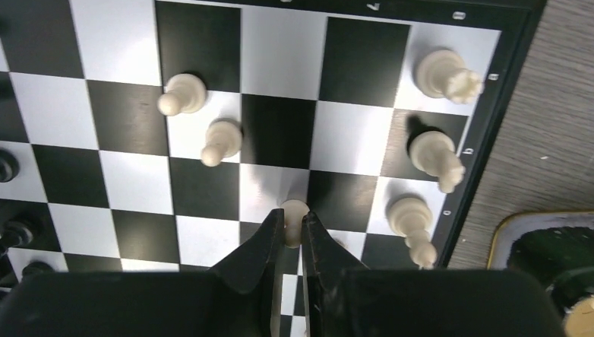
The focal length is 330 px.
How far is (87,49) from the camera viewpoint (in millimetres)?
131

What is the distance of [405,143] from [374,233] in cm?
4.9

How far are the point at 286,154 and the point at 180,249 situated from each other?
0.079 metres

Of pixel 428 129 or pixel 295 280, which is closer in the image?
pixel 428 129

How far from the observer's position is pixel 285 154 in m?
0.146

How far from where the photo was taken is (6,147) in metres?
0.150

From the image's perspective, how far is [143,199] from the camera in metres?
0.159

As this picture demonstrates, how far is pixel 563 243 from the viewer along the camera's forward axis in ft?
0.482

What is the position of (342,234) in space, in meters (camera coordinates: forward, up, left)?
(0.163, -0.033, -0.023)

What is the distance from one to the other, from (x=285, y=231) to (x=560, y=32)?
13.9 centimetres

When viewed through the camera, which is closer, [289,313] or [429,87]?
[429,87]

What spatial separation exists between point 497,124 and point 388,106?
4.7 cm

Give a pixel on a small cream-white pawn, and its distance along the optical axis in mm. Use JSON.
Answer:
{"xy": [294, 211], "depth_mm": 146}

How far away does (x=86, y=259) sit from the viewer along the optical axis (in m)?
0.177

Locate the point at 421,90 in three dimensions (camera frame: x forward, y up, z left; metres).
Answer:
(0.127, 0.030, -0.048)

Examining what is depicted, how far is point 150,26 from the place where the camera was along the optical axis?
12.6 centimetres

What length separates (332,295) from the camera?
43 millimetres

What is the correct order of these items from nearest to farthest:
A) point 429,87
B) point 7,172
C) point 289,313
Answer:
1. point 429,87
2. point 7,172
3. point 289,313
